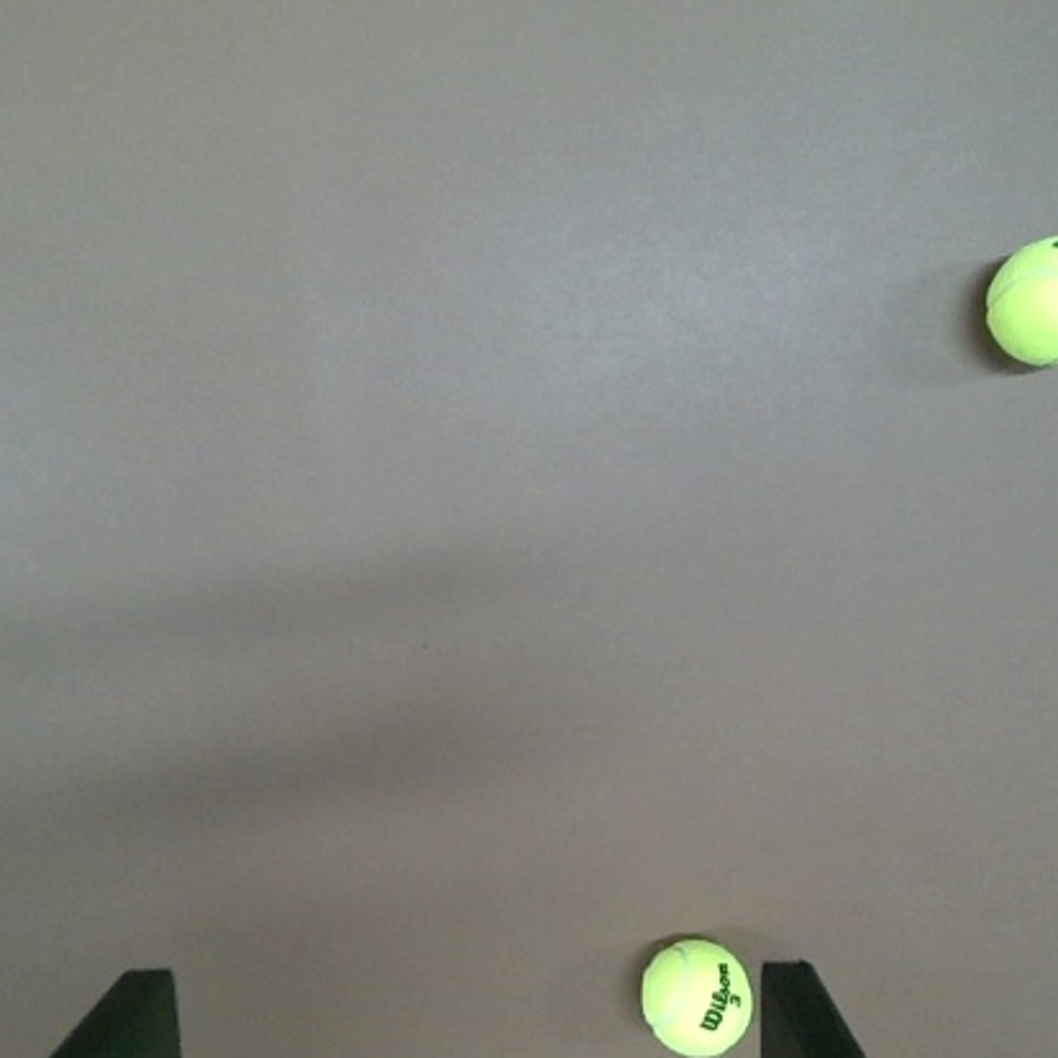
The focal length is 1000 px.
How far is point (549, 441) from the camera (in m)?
0.573
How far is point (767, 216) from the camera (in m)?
0.547
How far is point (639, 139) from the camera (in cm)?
53.9
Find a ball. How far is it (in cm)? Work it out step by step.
Location: (698, 997)
Edges: (656, 1038), (736, 958)
Apparent size = sqrt((736 - 656)^2 + (1038 - 958)^2) = 113 px
Real size: about 6.8 cm
Depth = focal length * real size / apparent size = 1000 * 6.8 / 113 = 60.2 cm
